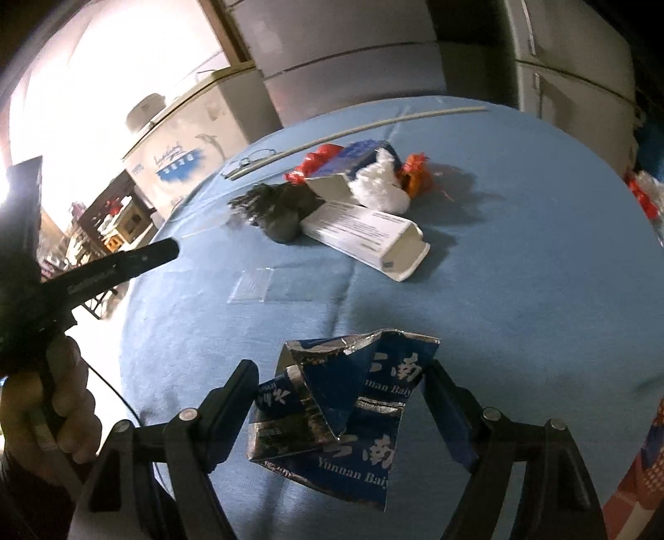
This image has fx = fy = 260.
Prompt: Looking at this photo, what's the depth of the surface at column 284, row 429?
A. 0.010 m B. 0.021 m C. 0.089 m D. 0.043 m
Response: C.

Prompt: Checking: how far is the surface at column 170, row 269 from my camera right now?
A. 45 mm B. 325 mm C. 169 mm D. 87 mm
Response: B.

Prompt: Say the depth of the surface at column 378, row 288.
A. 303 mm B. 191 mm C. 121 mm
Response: B.

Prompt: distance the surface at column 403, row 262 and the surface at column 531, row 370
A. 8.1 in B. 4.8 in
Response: B.

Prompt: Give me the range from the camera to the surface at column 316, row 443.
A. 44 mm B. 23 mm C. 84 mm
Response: C.

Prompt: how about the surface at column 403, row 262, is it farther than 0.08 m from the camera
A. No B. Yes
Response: B.

